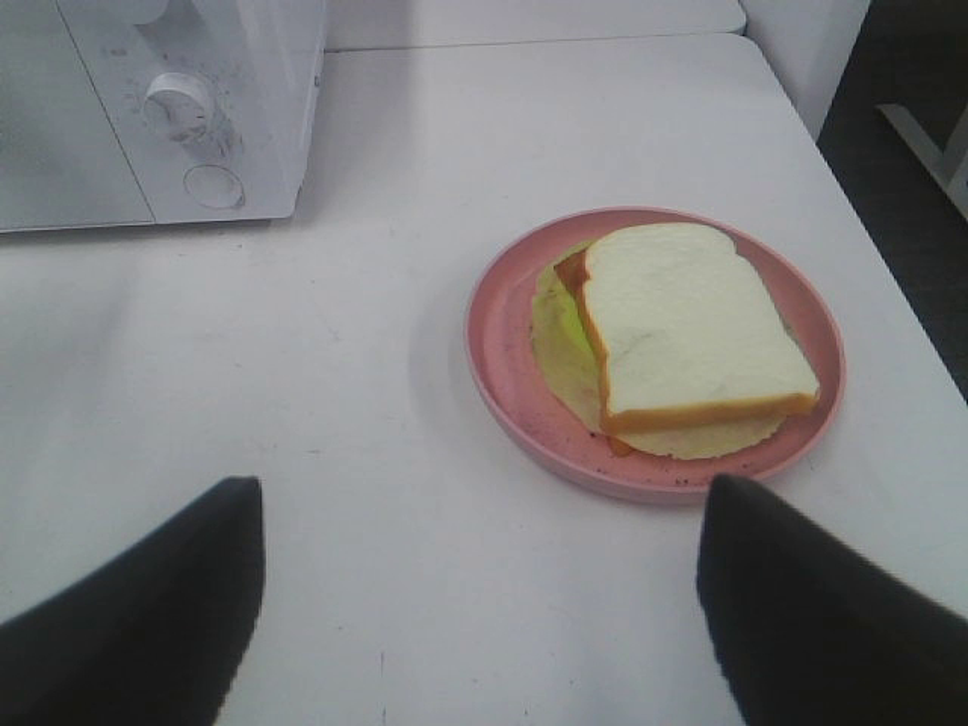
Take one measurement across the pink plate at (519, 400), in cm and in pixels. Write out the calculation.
Real size ≈ 20.7 cm
Opposite edges: (467, 324), (841, 387)
Size in the image = √((841 - 467)² + (387 - 324)²) = 379 px
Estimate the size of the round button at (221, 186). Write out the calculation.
Real size ≈ 3.6 cm
Opposite edges: (185, 186), (242, 186)
Size in the image = 242 - 185 = 57 px
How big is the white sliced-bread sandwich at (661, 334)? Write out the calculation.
Real size ≈ 10.4 cm
Opposite edges: (594, 354), (772, 304)
Size in the image = √((772 - 594)² + (354 - 304)²) = 185 px
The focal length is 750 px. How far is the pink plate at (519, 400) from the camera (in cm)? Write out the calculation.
Depth = focal length × real size / size in the image = 750 × 20.7 / 379 = 41.0 cm
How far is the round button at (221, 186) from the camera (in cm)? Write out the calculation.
Depth = focal length × real size / size in the image = 750 × 3.6 / 57 = 47.4 cm
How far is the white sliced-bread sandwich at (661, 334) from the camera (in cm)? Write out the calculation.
Depth = focal length × real size / size in the image = 750 × 10.4 / 185 = 42.2 cm
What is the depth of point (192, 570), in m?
0.091
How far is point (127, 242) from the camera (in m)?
0.530
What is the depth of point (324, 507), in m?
0.398
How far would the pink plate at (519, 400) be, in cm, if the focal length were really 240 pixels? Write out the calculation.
Depth = focal length × real size / size in the image = 240 × 20.7 / 379 = 13.1 cm
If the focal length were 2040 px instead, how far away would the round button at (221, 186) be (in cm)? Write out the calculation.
Depth = focal length × real size / size in the image = 2040 × 3.6 / 57 = 128.8 cm
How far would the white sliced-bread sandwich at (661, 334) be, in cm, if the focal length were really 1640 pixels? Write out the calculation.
Depth = focal length × real size / size in the image = 1640 × 10.4 / 185 = 92.2 cm
